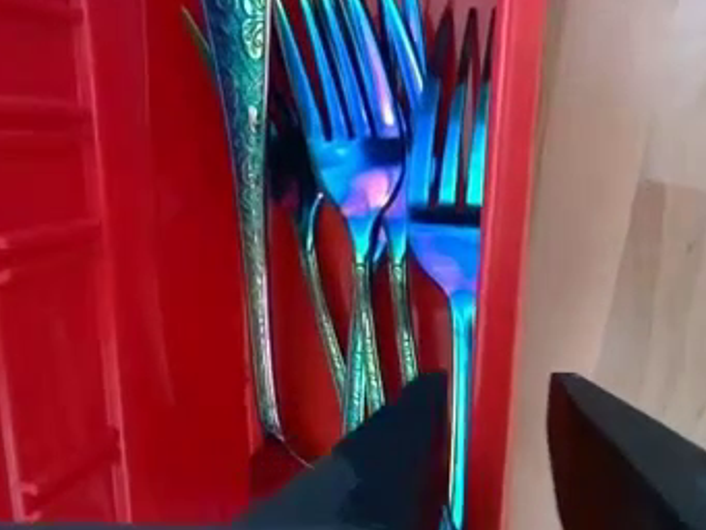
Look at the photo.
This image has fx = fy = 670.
Relative to where the gripper currently aims, the fork located at (355,135) lies 0.03 m left and 0.03 m up.
For a straight-on approach to the long red bin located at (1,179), shift the end effector 0.09 m left and 0.03 m up.
In the gripper's forward direction, the gap from the tips to the long red bin measures 0.02 m.
The approach-axis offset between the TCP and the fork located at (355,135) is 0.08 m.
